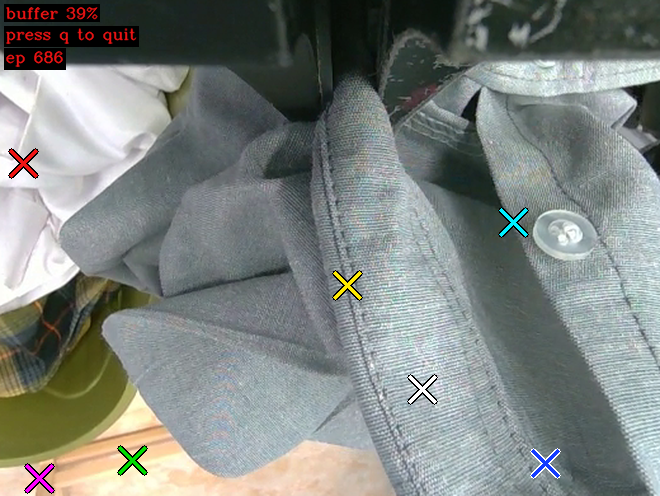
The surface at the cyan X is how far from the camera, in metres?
0.111 m
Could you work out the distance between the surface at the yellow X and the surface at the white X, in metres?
0.020 m
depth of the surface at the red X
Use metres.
0.265 m
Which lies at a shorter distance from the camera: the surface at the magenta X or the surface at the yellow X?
the surface at the yellow X
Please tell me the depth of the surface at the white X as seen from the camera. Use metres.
0.078 m
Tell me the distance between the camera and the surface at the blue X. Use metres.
0.081 m
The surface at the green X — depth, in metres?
0.548 m
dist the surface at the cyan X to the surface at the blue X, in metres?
0.051 m
